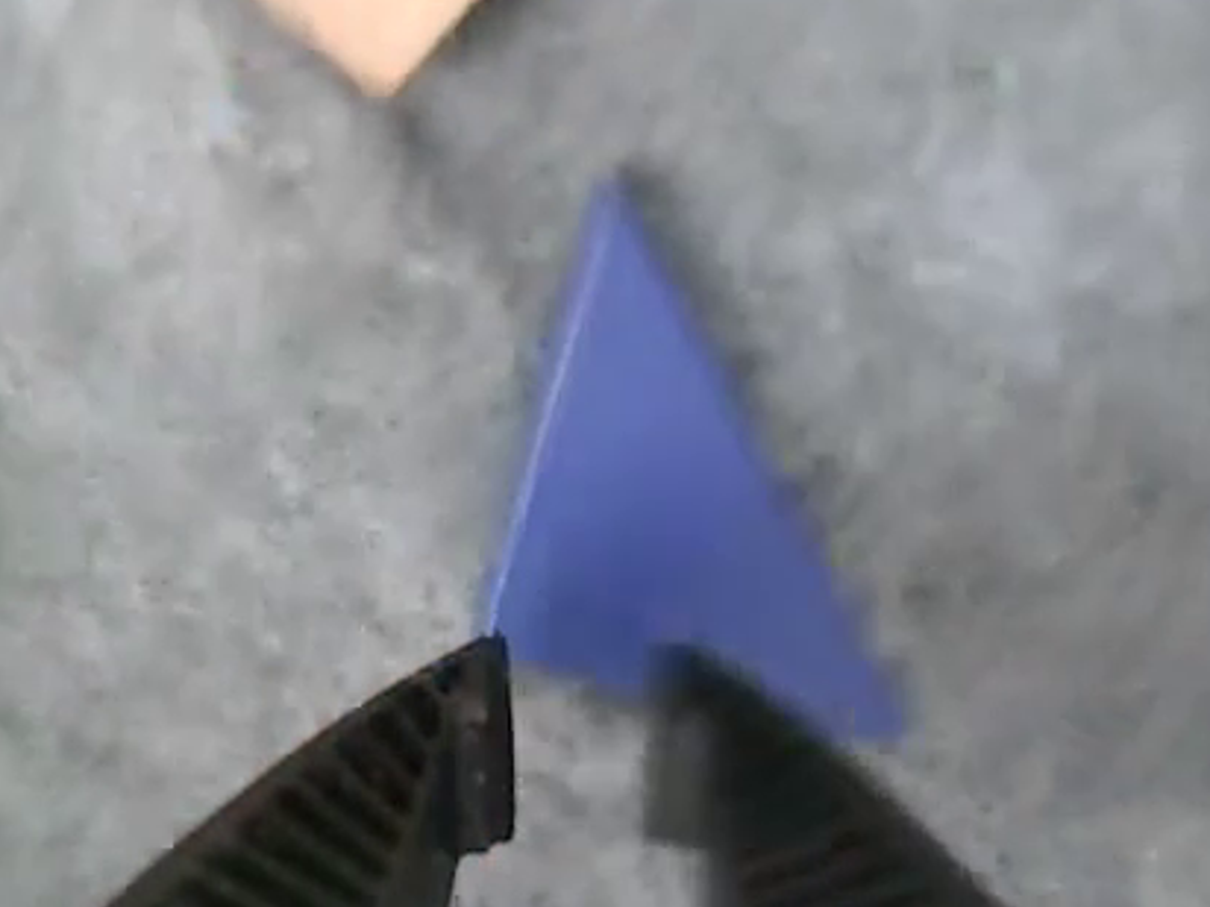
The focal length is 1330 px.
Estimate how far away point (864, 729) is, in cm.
14.2
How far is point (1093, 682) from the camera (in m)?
0.145
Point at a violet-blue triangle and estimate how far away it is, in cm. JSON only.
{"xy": [656, 506], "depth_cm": 12.9}
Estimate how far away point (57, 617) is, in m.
0.143
